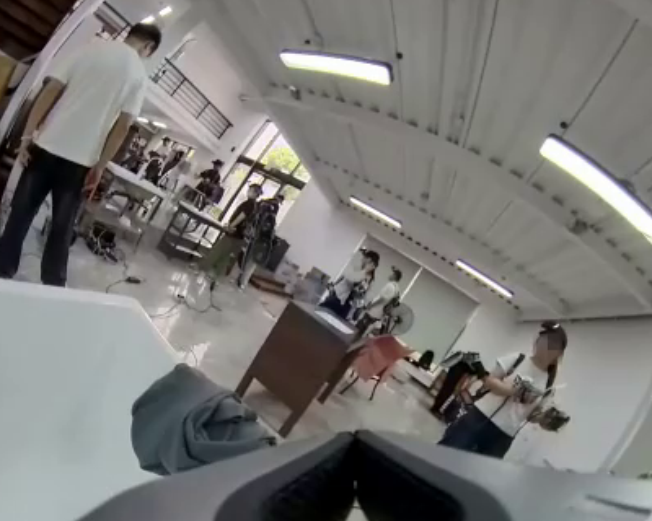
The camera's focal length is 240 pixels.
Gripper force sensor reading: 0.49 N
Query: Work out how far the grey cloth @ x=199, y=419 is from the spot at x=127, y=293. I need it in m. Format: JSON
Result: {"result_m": 1.85}
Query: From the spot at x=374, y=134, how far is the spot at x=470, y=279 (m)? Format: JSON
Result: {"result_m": 2.89}
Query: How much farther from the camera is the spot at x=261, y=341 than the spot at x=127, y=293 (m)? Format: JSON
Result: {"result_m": 0.78}
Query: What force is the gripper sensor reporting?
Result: 0.49 N
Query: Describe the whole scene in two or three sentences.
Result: This is a tilted view of a bright indoor workspace with a high ceiling and long lights. Several people are standing around the room, some near tables and equipment, and there are cables on the shiny floor. Part of a gripper shows at the bottom edge.
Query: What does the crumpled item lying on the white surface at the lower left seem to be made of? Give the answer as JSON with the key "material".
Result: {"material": "fabric"}
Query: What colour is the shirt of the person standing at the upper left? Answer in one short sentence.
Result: The shirt is white.
